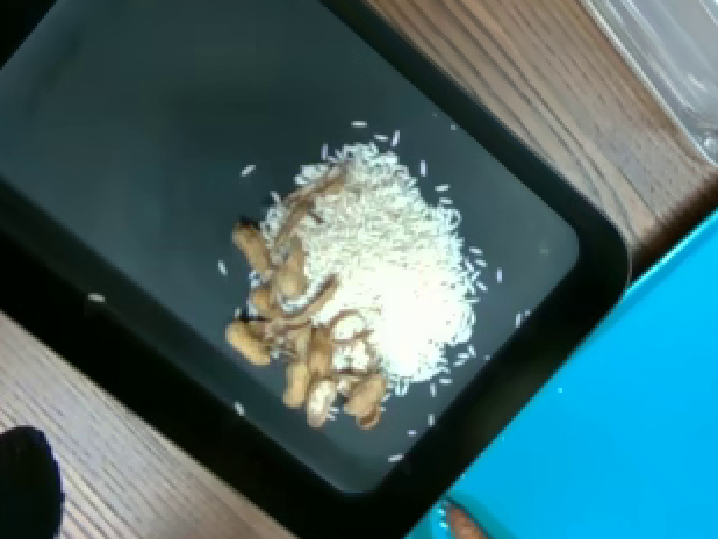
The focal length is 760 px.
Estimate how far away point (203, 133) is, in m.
0.330
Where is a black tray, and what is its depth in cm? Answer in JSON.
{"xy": [156, 54], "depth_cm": 32.4}
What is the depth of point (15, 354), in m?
0.340
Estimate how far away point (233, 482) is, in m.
0.322
